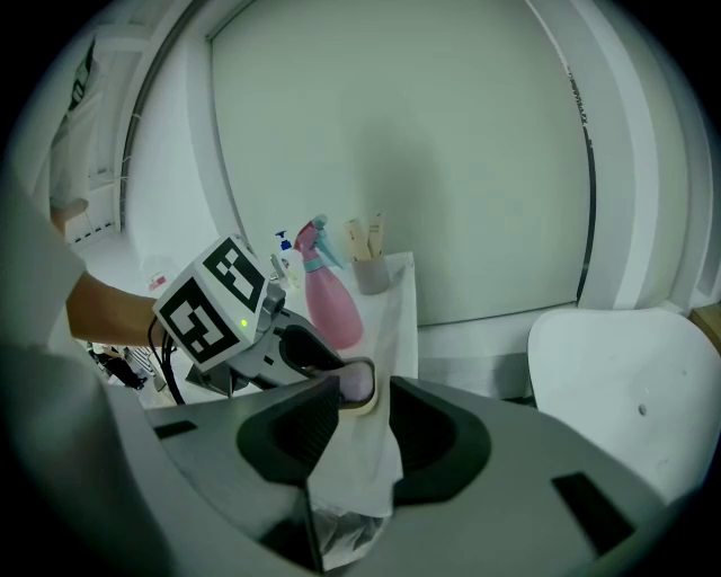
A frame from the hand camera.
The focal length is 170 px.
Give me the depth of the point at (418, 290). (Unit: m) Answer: 0.671 metres
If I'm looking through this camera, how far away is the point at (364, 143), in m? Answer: 0.463 metres
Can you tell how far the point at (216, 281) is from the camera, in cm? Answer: 9.2 centimetres
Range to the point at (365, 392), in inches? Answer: 6.7 inches
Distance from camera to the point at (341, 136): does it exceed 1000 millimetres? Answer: no
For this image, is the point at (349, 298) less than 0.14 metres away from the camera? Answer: no
